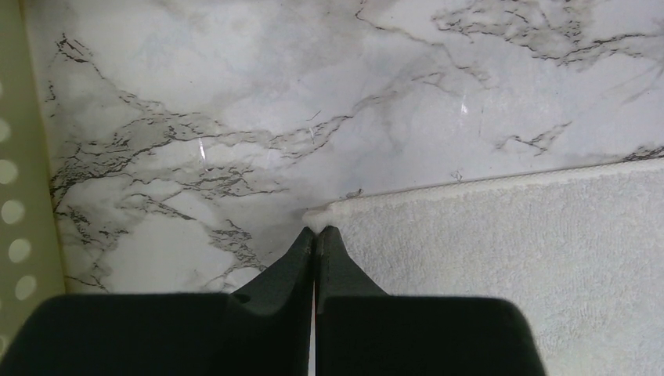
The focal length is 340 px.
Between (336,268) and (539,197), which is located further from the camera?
(539,197)

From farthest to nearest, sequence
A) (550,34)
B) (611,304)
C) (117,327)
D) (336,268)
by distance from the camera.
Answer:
(611,304) → (550,34) → (336,268) → (117,327)

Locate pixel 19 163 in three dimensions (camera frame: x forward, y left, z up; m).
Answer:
(0.127, 0.119, 0.011)

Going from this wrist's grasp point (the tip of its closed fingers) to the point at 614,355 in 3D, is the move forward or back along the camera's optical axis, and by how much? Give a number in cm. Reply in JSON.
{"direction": "forward", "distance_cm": 1.9}

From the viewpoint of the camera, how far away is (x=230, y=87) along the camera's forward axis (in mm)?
140

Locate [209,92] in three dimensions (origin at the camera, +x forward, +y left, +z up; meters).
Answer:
(0.141, 0.052, 0.041)

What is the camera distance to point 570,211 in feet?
0.503

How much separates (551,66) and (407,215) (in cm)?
8.8

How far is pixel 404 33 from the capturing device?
0.139 meters

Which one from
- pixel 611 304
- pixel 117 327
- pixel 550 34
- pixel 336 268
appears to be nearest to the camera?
pixel 117 327

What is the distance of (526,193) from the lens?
151mm

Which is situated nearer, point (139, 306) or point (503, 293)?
point (139, 306)

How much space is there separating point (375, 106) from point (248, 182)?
6.4cm

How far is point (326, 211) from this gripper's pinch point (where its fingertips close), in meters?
0.011

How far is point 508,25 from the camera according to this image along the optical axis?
13.9 centimetres

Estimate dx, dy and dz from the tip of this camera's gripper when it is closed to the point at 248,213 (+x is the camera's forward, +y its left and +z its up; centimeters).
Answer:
(0.1, 3.1, 0.9)

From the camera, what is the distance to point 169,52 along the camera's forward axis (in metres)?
0.137

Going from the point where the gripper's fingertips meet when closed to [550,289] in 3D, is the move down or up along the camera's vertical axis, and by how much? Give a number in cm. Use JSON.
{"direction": "down", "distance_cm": 2.8}

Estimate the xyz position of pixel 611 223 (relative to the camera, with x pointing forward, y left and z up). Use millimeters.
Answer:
(155, -128, -14)

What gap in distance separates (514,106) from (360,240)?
8.9 cm

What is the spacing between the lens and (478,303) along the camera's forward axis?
33 millimetres

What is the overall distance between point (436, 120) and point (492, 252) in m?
0.066

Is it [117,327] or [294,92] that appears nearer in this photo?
[117,327]

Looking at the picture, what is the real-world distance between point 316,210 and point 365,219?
0.072 ft

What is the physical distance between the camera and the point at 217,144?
0.145 meters

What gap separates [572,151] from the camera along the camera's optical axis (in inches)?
5.89

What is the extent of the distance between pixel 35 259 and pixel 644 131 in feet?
0.859
